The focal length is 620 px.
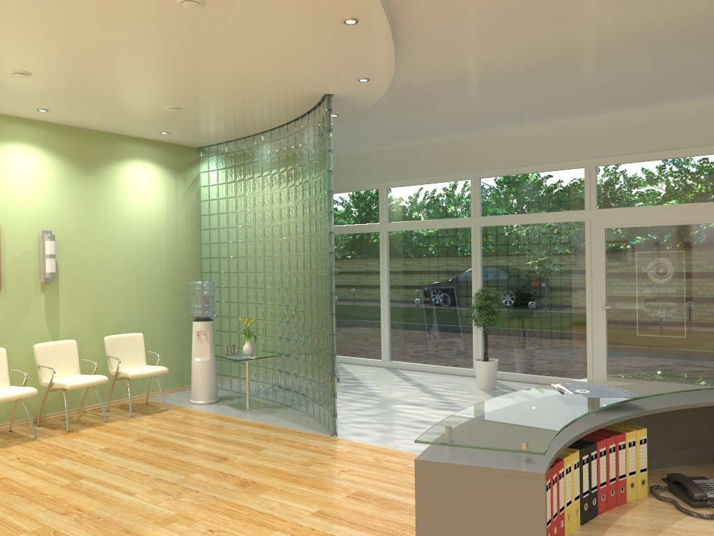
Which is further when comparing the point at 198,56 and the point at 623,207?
the point at 623,207

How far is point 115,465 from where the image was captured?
5.29 meters

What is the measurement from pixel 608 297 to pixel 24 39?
6936 mm

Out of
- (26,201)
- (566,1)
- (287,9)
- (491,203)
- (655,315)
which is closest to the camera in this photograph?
(287,9)

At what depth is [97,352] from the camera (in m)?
7.45

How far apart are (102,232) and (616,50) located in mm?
5937

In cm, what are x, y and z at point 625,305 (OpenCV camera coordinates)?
(341, 47, 783)

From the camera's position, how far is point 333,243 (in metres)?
6.06

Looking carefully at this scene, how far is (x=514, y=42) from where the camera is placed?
201 inches

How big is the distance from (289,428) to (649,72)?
5.04 metres

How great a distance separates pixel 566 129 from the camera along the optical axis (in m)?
8.11

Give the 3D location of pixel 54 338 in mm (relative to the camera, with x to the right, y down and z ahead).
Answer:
(-3443, 804, 7028)

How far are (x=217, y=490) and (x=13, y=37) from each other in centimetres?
362

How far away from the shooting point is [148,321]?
801 cm

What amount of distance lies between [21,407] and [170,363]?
6.38 ft

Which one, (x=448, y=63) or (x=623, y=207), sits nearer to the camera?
(x=448, y=63)

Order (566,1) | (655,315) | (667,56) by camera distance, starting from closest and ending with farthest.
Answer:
(566,1)
(667,56)
(655,315)

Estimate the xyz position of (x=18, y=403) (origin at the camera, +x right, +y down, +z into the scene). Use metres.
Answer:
(-3.67, 1.46, 6.71)

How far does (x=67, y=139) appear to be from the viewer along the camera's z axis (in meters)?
7.18

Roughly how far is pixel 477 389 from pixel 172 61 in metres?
5.50

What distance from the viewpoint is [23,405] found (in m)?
6.75

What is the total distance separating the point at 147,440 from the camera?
19.9 ft

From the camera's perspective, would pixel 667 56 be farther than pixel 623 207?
No
